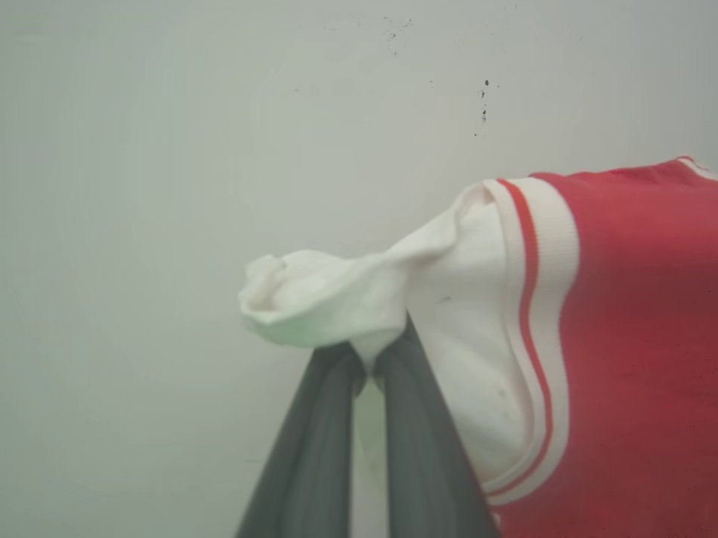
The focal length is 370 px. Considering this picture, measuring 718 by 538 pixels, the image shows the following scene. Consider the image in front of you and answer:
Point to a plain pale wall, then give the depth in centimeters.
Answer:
(133,149), 30.4 centimeters

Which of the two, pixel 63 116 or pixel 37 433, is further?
pixel 37 433

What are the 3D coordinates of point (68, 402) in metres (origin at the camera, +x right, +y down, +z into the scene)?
(-0.275, 0.127, 0.359)

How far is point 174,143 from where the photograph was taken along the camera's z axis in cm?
30.5

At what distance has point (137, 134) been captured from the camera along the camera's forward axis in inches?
11.88

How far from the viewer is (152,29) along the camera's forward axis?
27.9 cm

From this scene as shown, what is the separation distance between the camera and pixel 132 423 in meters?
0.36

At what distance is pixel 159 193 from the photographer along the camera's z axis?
31.6cm

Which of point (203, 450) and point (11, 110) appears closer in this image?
point (11, 110)

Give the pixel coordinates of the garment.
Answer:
(693,336)

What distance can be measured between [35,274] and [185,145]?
192 millimetres

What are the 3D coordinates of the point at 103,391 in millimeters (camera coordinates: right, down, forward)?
(-237, 114, 353)

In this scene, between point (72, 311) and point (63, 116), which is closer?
point (63, 116)

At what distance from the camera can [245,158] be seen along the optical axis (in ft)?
1.02

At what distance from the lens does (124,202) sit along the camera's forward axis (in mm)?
327

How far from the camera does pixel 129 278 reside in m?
0.34

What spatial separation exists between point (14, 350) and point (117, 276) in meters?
0.13

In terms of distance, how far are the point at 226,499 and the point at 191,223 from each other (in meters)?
0.28

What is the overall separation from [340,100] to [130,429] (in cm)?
35.9
